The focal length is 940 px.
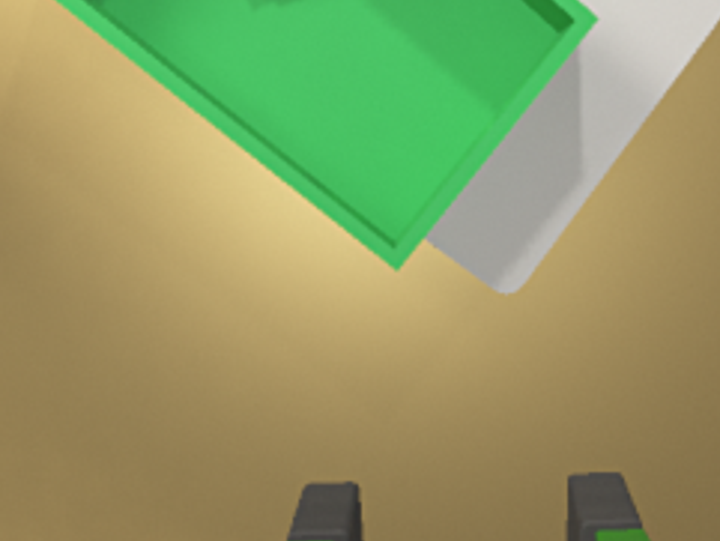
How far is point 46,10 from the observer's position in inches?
17.67

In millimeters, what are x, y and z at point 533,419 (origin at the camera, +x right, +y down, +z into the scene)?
(88, 75, 463)

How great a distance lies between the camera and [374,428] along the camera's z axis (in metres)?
0.466

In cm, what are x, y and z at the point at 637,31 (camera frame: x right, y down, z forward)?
(13.0, -11.1, 43.9)

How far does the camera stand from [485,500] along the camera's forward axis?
1.538ft

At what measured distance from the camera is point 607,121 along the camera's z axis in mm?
445

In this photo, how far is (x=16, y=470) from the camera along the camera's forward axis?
1.557 ft

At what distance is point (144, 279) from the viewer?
461 mm

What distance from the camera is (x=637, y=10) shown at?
1.438ft

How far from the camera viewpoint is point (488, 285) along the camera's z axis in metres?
0.456

